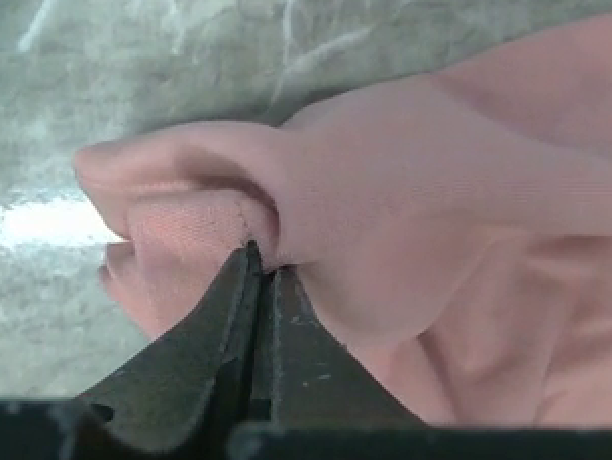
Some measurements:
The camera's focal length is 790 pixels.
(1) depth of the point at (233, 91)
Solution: 248 millimeters
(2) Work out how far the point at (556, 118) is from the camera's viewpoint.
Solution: 243 millimeters
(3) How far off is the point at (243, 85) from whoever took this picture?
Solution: 247 millimeters
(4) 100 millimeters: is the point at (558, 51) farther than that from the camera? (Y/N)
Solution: Y
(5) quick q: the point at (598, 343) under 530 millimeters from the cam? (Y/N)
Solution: Y
